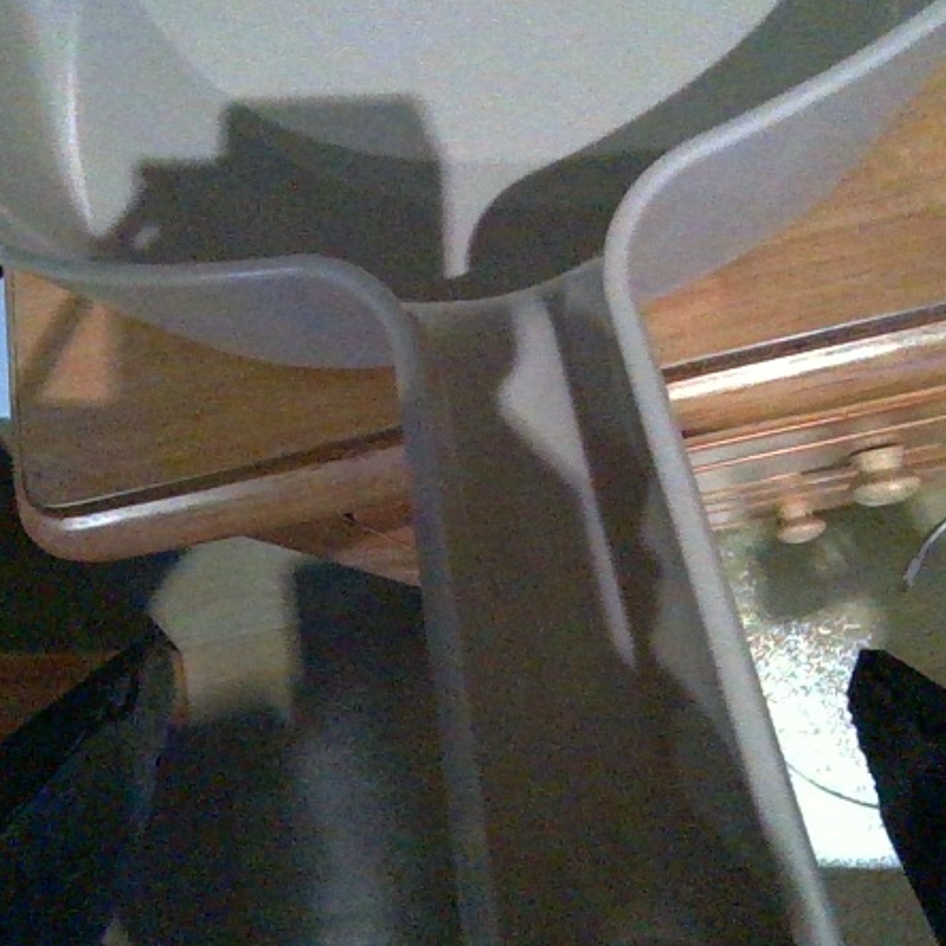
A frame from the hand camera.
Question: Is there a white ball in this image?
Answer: Nope.

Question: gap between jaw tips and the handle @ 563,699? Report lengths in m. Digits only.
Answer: 0.012

